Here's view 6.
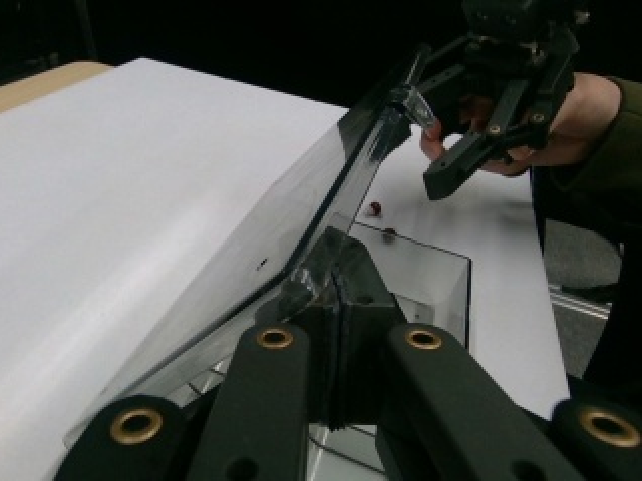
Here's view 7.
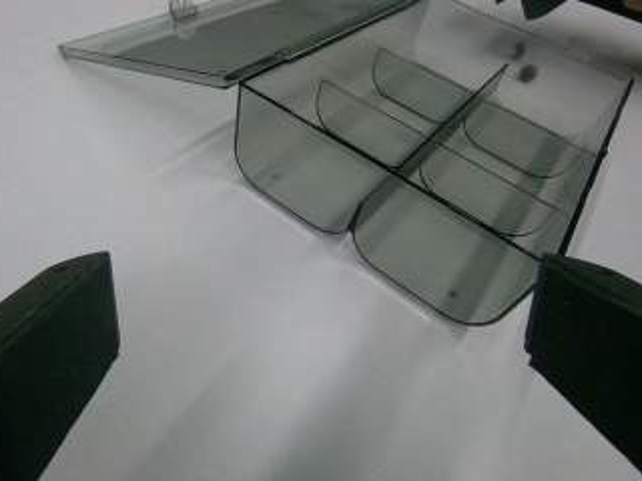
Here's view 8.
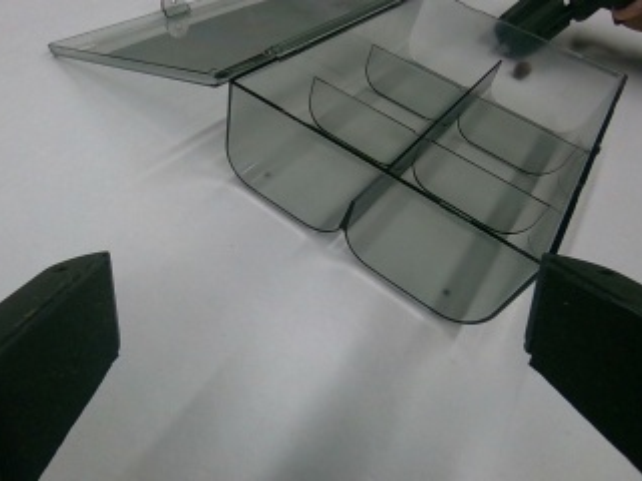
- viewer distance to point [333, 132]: 22.9 centimeters
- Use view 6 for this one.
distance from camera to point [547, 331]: 29.1 centimeters
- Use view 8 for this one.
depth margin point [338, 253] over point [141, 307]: 3.6 centimeters
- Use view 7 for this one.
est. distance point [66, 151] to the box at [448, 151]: 18.5 centimeters
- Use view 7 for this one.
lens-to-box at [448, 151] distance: 23.5 centimeters
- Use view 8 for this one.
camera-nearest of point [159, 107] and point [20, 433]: point [20, 433]
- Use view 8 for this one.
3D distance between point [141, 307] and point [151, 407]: 3.4 centimeters
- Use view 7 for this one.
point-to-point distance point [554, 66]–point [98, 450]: 28.7 centimeters
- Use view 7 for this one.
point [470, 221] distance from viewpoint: 13.6 centimeters
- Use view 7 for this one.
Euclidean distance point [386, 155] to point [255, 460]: 15.9 centimeters
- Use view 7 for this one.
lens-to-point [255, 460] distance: 12.2 centimeters
